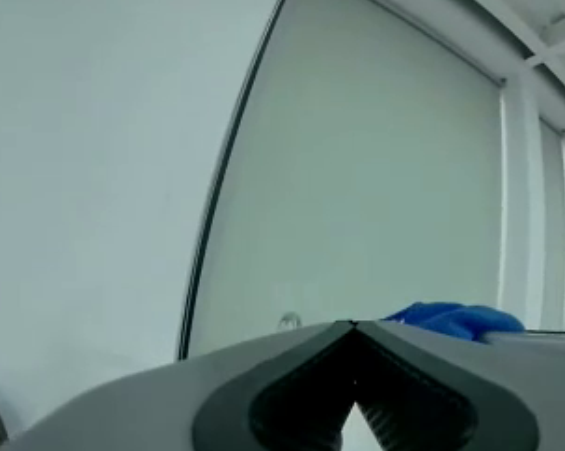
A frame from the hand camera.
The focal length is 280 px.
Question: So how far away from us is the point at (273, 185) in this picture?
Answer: Close to 1.022 m.

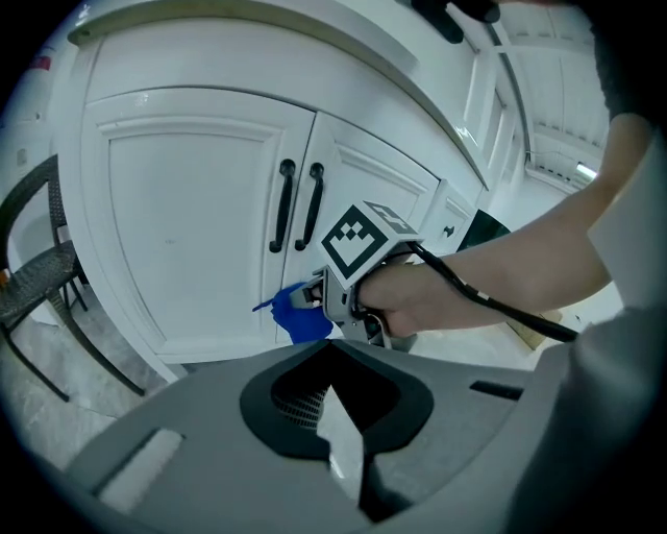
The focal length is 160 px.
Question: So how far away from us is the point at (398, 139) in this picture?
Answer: Close to 0.202 m.

